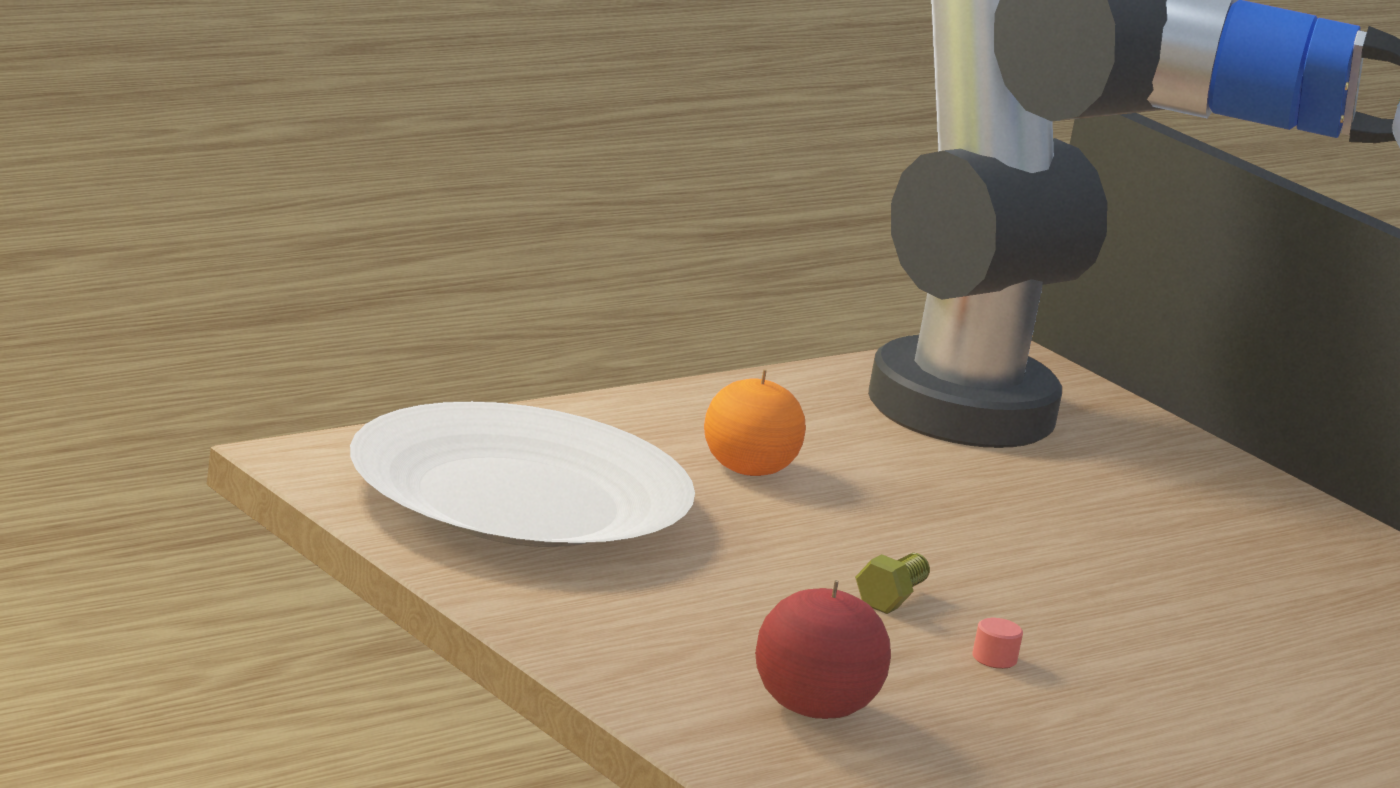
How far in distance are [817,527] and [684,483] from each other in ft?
0.314

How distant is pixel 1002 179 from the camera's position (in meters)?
2.427

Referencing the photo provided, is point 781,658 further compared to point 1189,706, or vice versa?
point 1189,706

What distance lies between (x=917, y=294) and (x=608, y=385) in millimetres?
660

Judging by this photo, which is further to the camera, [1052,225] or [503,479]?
[1052,225]

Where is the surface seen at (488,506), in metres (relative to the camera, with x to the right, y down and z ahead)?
(-0.135, 0.072, 2.233)

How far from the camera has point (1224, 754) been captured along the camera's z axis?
81.50 inches

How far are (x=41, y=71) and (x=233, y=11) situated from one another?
1.706ft

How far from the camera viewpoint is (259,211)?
4.643 meters

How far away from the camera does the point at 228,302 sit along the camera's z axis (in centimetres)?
430.6

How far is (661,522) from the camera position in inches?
86.98

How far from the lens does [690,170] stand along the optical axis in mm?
5114

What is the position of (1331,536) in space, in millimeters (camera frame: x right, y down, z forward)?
(438, 99, 2425)

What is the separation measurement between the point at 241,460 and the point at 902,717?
48.4cm

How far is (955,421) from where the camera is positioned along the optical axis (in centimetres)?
246.9

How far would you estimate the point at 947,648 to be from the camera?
214.9cm

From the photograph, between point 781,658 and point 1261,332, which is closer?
point 781,658
